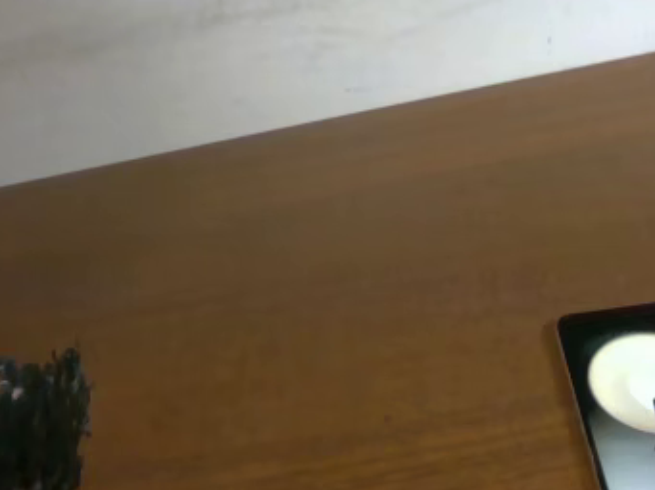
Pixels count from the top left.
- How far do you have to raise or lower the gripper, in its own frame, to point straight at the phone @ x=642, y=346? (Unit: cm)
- down by 12.5 cm
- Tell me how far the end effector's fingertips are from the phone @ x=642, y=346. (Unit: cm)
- 23.8 cm
